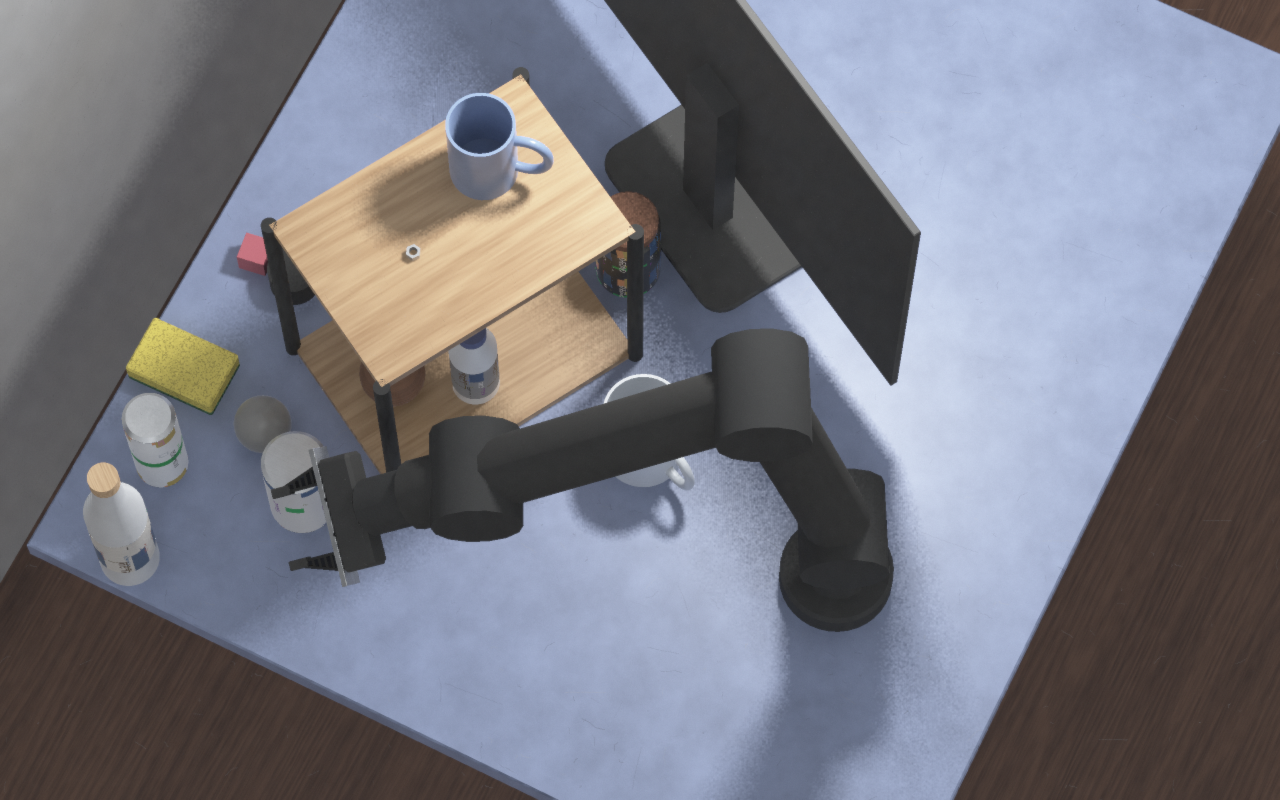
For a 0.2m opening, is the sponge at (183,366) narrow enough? yes
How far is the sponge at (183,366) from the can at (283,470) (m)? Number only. 0.21
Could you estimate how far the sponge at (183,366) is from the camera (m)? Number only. 4.23
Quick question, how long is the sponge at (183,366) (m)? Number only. 0.10
